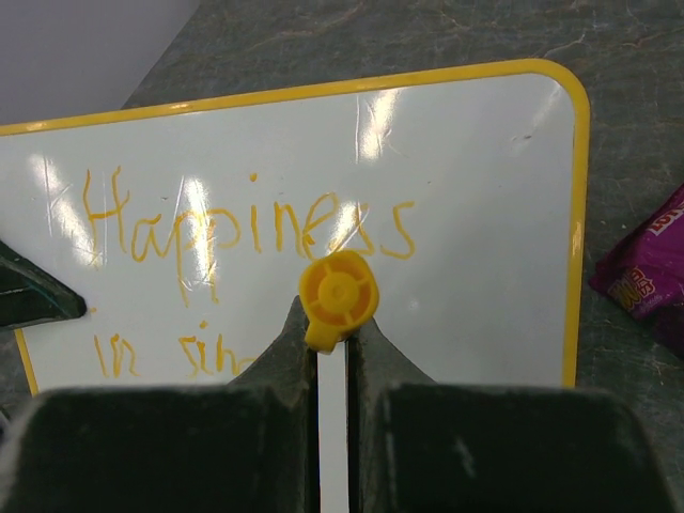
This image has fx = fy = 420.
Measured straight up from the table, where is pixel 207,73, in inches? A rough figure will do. 0 inches
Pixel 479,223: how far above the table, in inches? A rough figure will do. 6 inches
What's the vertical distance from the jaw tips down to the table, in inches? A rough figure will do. 7 inches
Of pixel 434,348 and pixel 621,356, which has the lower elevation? Pixel 621,356
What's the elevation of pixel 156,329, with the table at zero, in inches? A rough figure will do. 5 inches
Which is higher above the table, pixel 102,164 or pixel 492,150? Pixel 102,164
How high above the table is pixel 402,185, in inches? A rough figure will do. 6 inches
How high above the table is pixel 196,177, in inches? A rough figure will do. 7 inches
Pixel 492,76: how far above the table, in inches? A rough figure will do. 7 inches
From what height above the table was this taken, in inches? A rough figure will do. 13 inches
